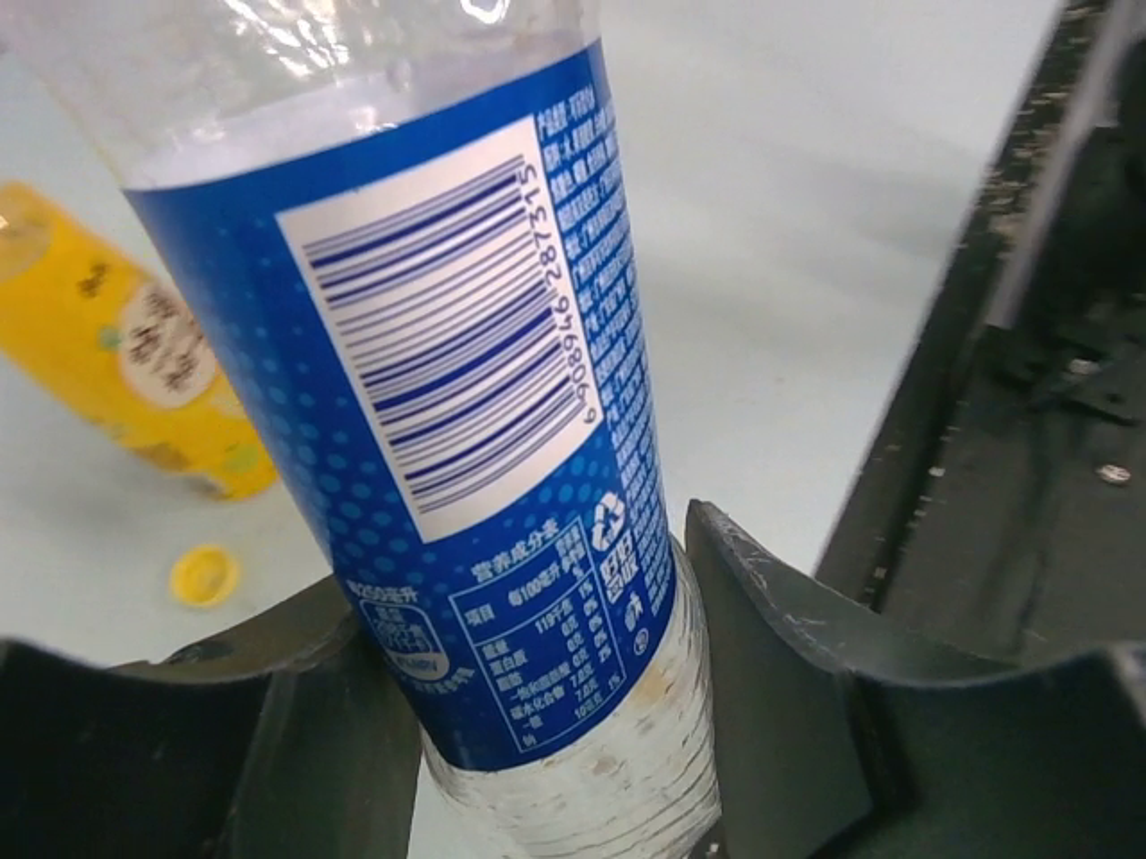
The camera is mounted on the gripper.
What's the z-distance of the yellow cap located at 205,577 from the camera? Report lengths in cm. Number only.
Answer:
35.1
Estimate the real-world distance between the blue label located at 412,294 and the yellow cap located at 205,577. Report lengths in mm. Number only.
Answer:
346
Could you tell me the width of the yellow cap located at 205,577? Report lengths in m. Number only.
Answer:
0.034
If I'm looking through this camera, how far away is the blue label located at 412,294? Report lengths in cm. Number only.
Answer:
6.4
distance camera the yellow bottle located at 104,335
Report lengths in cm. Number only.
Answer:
25.6
